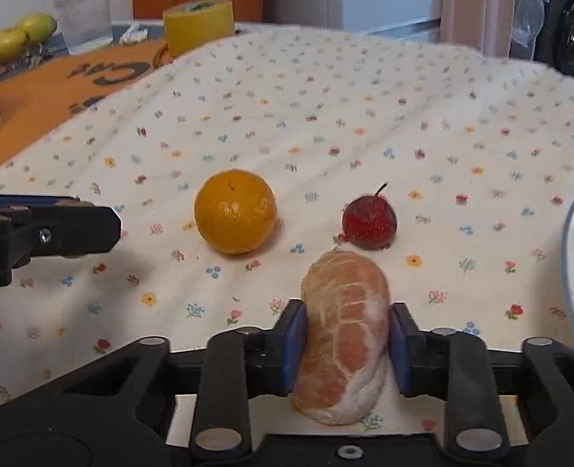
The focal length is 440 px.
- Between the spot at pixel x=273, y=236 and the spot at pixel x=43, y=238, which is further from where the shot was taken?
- The spot at pixel x=273, y=236
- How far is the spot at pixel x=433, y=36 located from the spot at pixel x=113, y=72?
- ~88.8 cm
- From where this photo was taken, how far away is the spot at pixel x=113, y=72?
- ~45.5 cm
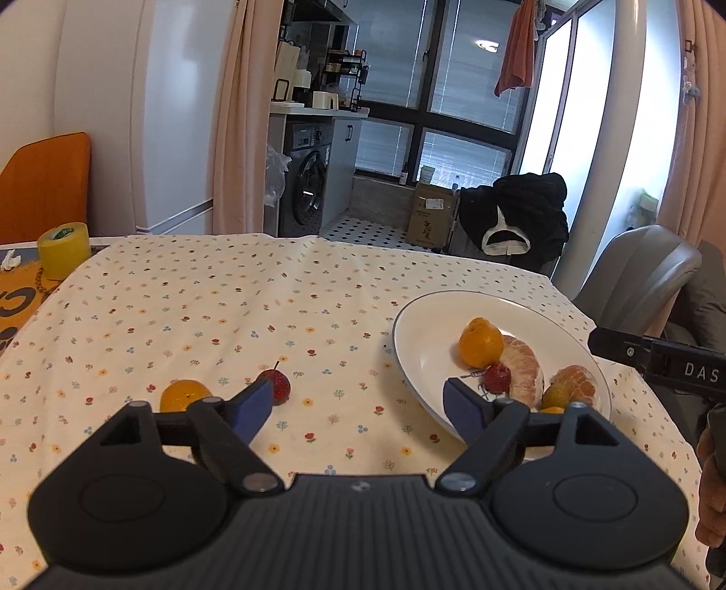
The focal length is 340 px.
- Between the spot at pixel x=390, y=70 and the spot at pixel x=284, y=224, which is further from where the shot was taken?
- The spot at pixel x=390, y=70
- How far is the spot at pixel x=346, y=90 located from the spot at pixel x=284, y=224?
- ~151.7 cm
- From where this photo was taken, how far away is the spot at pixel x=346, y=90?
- ~235.1 cm
